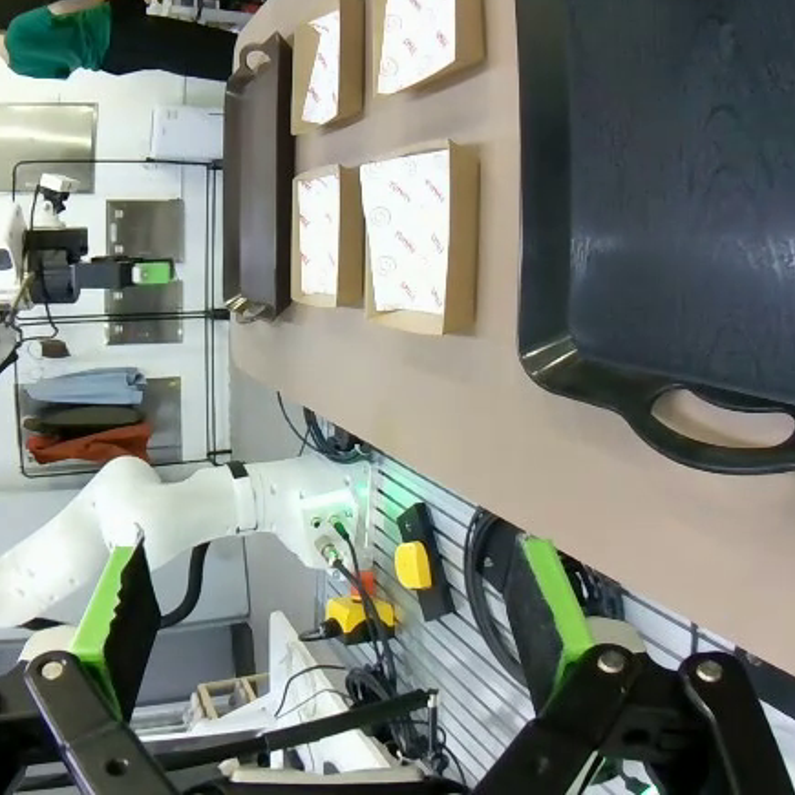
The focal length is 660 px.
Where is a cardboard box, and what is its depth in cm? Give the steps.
Position in the image: (328, 190)
Edge pixels: (327, 169), (327, 306)
Size in the image = 306 - 169 = 137 px
Actual size: about 14.6 cm
Distance from the camera = focal length * actual size / size in the image = 660 * 14.6 / 137 = 70.3 cm
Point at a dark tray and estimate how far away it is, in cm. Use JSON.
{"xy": [260, 254], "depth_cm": 91.9}
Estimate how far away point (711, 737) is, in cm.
7.1
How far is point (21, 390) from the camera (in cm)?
378.9
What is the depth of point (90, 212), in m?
3.744
